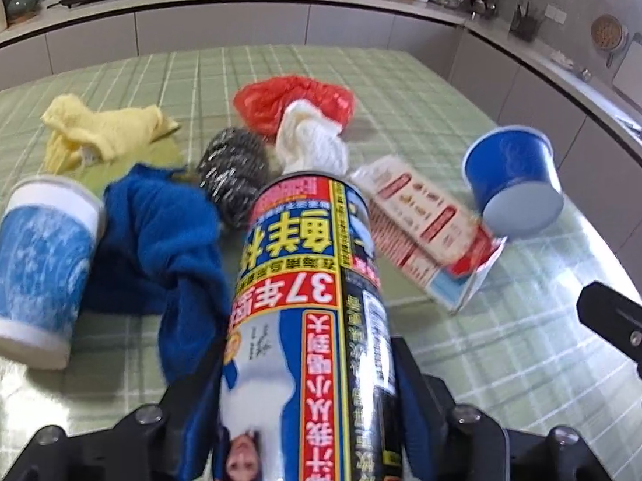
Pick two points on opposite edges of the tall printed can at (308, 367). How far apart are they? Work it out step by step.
Actual size ~ 4.5 cm
Opposite edges: (223, 367), (393, 367)
Apparent size = 393 - 223 = 170 px
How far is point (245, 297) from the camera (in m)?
0.10
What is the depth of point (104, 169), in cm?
22.1
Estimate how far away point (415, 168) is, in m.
0.30
